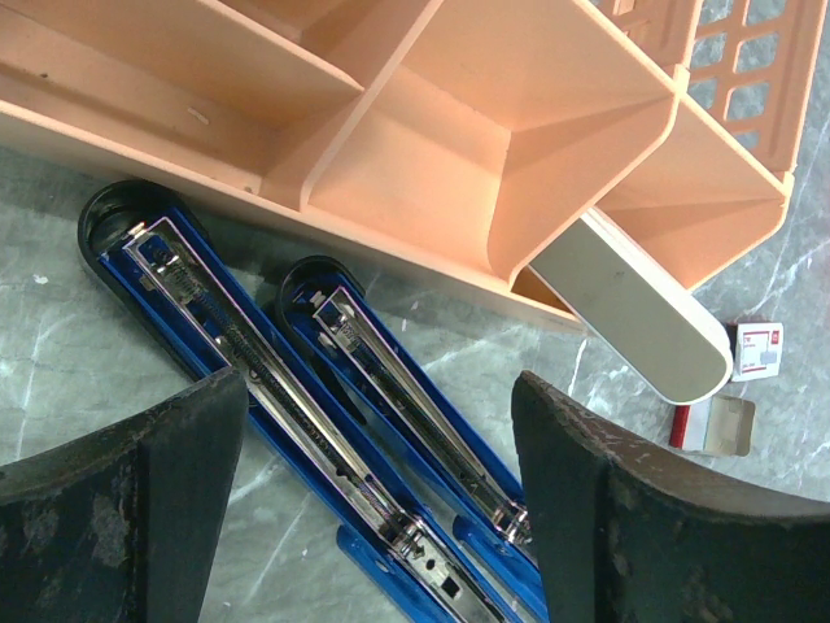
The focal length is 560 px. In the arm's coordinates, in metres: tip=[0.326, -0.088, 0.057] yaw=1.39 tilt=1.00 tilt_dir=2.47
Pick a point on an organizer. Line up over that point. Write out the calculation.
Organizer: at (414, 130)
Where the gripper would land: (313, 365)
Gap right in the picture ≈ 0.029 m
Gap up in the picture ≈ 0.075 m
Picture right, in the arm's axes = (cos(yaw), sin(yaw)) = (cos(1.39), sin(1.39)) = (0.180, 0.984)
Picture up, in the arm's axes = (-sin(yaw), cos(yaw)) = (-0.984, 0.180)
Move = gap right * picture right + gap up * picture up = 0.029 * (0.180, 0.984) + 0.075 * (-0.984, 0.180) = (-0.069, 0.042) m
Target = tip + move = (0.326, -0.088) + (-0.069, 0.042) = (0.257, -0.046) m
Length of the move = sqrt((-0.069)^2 + 0.042^2) = 0.081 m
Lined up to begin with (within 0.02 m)? 0.081 >= 0.02, so no
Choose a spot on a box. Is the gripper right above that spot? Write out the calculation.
Box: at (758, 336)
Where the gripper would land: (313, 365)
Gap right in the picture ≈ 0.331 m
Gap up in the picture ≈ -0.006 m, after correcting for the viewing angle (in raw pixels, the point is above the landing spot)
Picture right, in the arm's axes = (cos(yaw), sin(yaw)) = (cos(1.39), sin(1.39)) = (0.180, 0.984)
Picture up, in the arm's axes = (-sin(yaw), cos(yaw)) = (-0.984, 0.180)
Move = gap right * picture right + gap up * picture up = 0.331 * (0.180, 0.984) + (-0.006) * (-0.984, 0.180) = (0.065, 0.325) m
Target = tip + move = (0.326, -0.088) + (0.065, 0.325) = (0.391, 0.237) m
Length of the move = sqrt(0.065^2 + 0.325^2) = 0.331 m
Lined up (within 0.02 m)? 0.331 >= 0.02, so no
